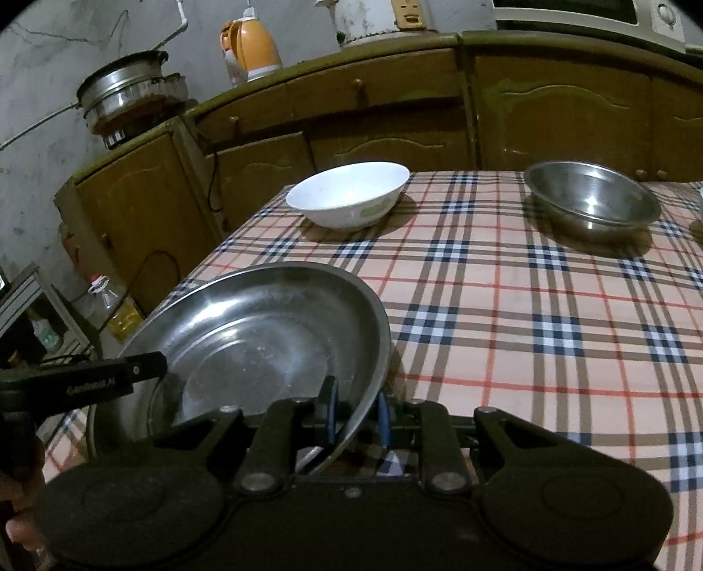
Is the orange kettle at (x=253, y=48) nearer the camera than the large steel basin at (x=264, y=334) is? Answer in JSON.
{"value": false}

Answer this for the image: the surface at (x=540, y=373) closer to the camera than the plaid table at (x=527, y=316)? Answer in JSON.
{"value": true}

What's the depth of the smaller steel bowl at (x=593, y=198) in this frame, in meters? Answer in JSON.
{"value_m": 0.304}

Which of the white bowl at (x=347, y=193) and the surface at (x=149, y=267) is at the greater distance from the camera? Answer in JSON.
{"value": "surface at (x=149, y=267)"}

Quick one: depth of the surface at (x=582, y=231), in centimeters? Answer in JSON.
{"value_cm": 26.5}

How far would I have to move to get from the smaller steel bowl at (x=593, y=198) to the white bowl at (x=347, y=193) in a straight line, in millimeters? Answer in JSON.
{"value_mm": 324}

